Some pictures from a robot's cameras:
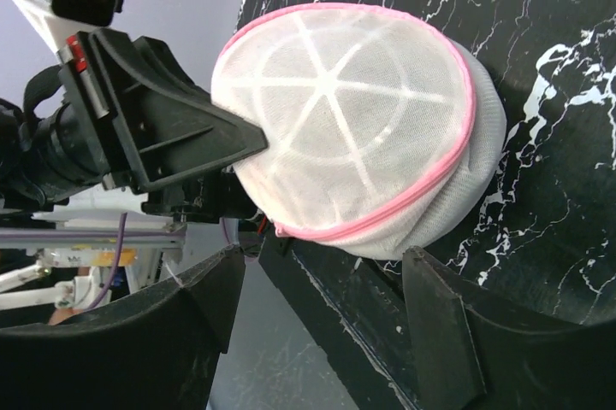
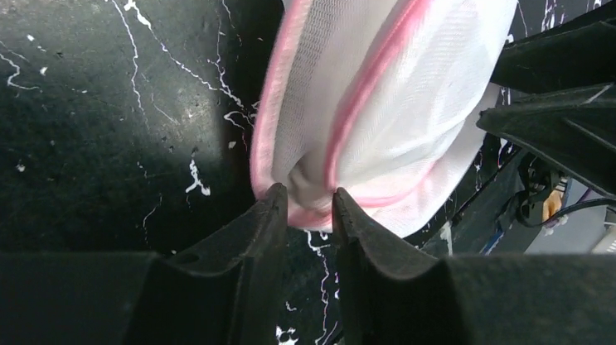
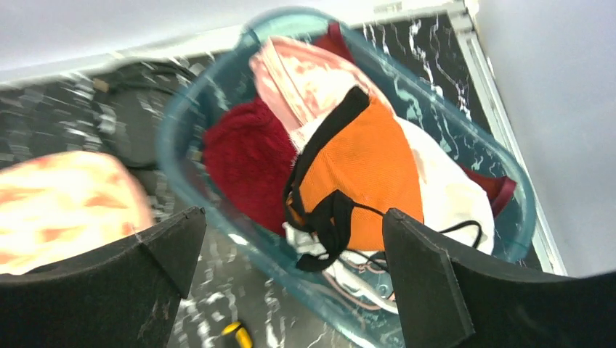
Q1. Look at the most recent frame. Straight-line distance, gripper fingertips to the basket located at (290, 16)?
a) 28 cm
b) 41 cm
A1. a

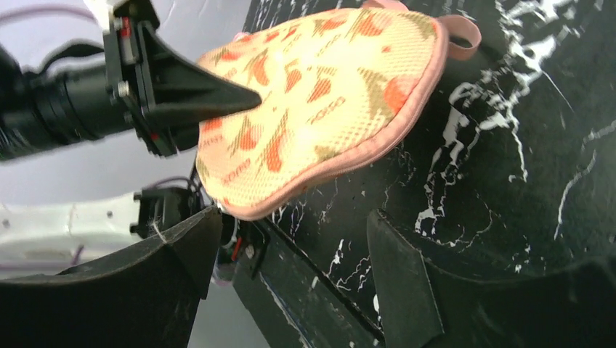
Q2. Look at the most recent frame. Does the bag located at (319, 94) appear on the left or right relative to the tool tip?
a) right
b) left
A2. a

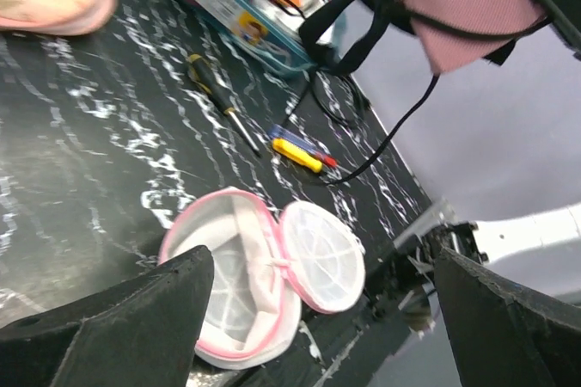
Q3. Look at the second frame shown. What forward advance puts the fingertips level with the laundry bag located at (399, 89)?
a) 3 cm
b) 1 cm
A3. a

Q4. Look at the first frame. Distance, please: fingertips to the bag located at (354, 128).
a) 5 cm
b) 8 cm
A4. b

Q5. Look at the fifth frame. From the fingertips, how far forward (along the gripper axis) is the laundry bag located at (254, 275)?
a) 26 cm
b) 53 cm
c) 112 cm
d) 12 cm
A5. d

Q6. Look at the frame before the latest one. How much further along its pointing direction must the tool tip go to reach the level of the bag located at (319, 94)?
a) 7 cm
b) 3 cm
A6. a

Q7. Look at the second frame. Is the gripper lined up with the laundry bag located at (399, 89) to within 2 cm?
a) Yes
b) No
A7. b

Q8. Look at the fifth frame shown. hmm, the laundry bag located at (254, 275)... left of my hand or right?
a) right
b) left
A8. b

